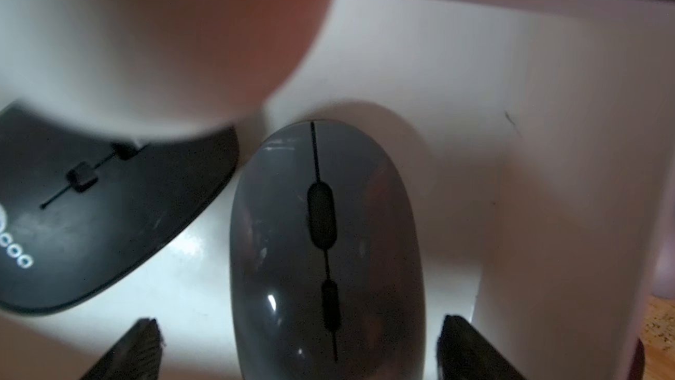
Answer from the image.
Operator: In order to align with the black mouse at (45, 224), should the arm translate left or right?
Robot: Left, as far as I can tell.
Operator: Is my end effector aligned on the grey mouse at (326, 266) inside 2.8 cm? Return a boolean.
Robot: true
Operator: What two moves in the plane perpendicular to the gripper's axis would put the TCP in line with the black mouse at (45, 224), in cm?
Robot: Move the gripper 7.3 cm to the left and 2.4 cm up.
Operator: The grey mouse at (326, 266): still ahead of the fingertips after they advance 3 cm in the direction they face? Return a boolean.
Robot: false
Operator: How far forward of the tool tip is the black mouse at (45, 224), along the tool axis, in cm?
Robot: 1.5 cm more.
